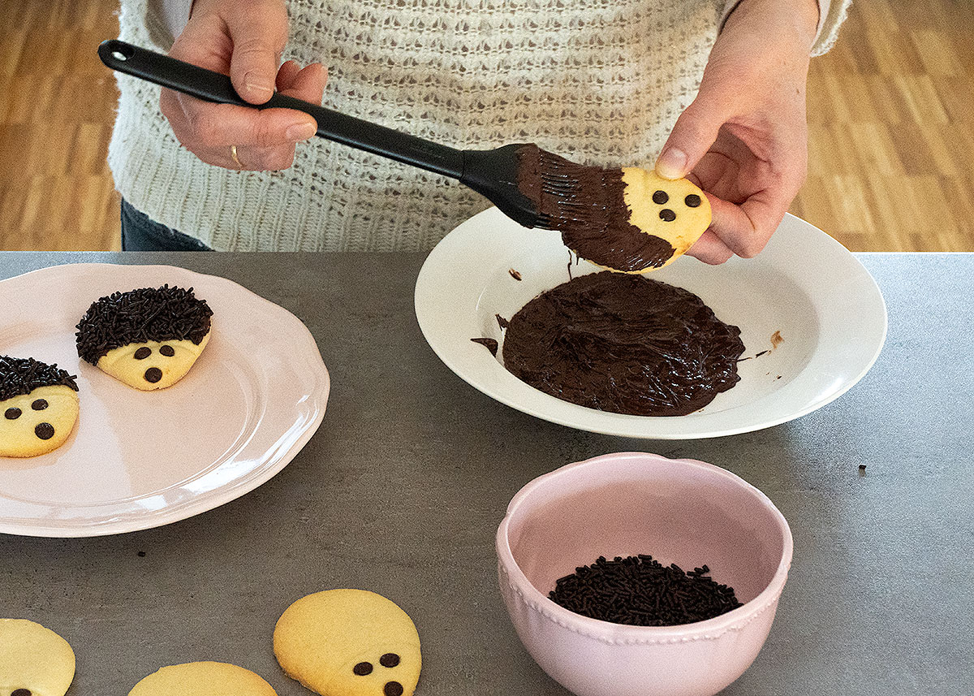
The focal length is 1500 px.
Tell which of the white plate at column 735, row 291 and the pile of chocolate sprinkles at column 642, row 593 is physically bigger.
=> The white plate.
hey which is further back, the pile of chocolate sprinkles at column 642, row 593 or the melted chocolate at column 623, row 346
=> The melted chocolate.
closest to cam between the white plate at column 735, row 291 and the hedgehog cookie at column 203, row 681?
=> The hedgehog cookie.
